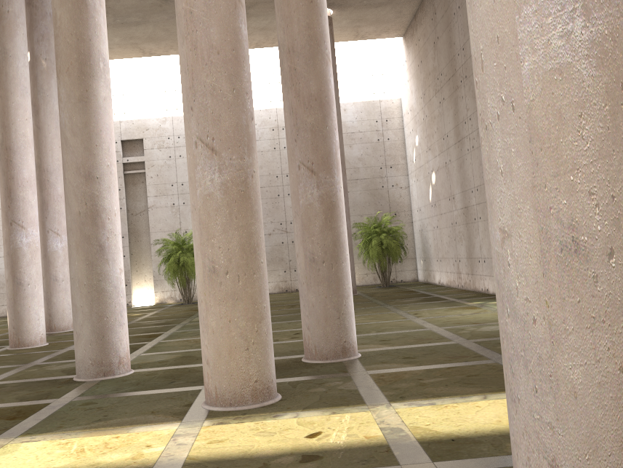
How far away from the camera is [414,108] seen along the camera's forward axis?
87.2ft

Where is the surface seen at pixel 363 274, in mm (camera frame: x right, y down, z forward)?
(2311, 1799, 28632)

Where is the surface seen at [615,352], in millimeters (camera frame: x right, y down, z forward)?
(1342, 523, 2890)

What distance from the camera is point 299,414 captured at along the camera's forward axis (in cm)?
637

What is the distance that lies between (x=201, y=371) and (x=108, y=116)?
4111mm

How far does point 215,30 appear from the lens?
6.94 meters

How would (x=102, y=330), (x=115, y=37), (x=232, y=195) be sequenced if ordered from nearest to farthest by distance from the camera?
1. (x=232, y=195)
2. (x=102, y=330)
3. (x=115, y=37)

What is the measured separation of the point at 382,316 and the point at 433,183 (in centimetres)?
1044

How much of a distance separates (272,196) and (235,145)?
2167 cm

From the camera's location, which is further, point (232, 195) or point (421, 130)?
point (421, 130)

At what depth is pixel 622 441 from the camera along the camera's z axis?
288cm

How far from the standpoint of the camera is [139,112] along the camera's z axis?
28.5 m

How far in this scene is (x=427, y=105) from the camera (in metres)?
24.2

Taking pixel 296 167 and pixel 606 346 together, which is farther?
pixel 296 167

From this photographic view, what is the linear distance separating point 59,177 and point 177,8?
41.3 feet

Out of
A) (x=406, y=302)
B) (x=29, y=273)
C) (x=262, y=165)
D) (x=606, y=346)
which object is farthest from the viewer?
(x=262, y=165)

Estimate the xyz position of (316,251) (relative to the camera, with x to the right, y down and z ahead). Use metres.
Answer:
(0.07, 0.25, 9.35)

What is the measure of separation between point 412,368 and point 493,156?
5.50 metres

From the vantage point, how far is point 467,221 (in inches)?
801

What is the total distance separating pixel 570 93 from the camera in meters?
2.94

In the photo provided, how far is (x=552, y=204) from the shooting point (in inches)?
117

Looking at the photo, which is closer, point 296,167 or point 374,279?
point 296,167

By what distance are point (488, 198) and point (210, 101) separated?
4295 mm
